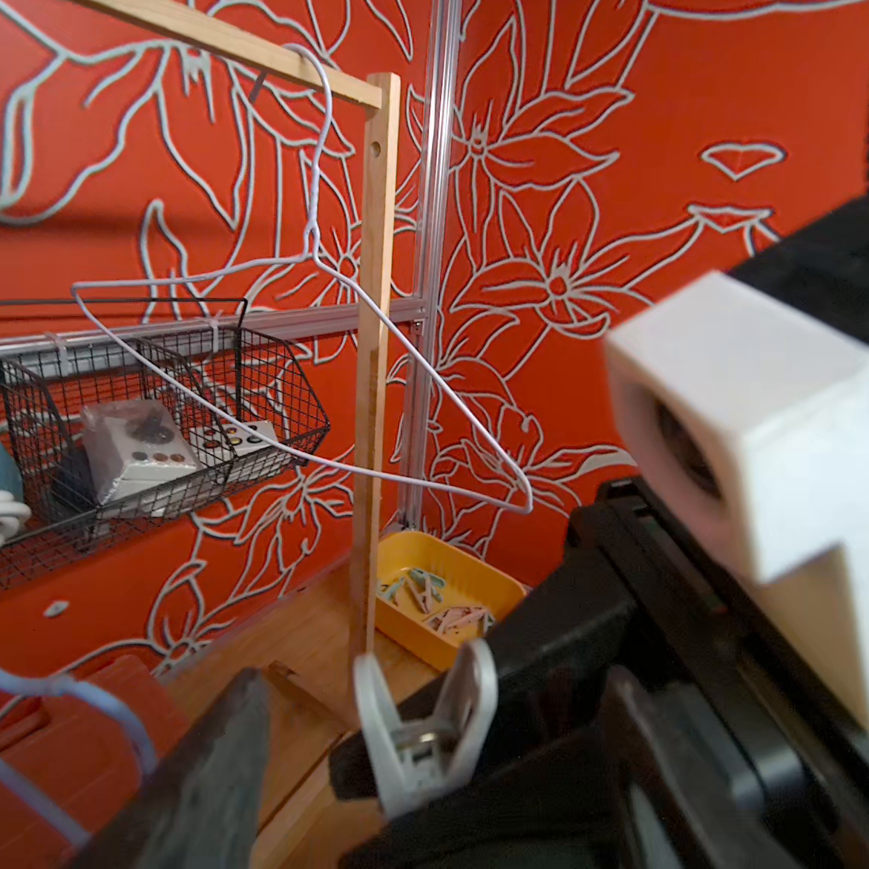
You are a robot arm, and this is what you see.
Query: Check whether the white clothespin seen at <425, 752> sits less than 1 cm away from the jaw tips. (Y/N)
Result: N
